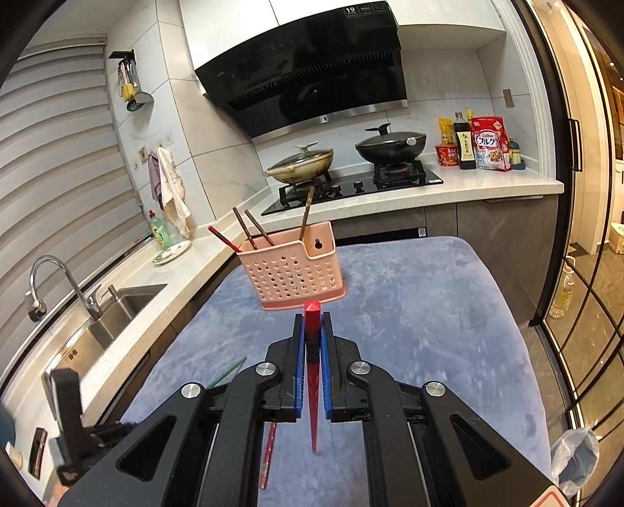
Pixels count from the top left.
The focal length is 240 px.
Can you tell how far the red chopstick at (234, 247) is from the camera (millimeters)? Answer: Approximately 453 millimeters.
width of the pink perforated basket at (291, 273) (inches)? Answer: Approximately 7.1 inches.
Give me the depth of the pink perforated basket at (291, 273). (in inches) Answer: Approximately 18.2 inches.
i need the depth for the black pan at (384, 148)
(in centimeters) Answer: Approximately 84.0 centimeters.
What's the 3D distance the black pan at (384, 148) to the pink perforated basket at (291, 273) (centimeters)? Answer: Approximately 67.7 centimeters.
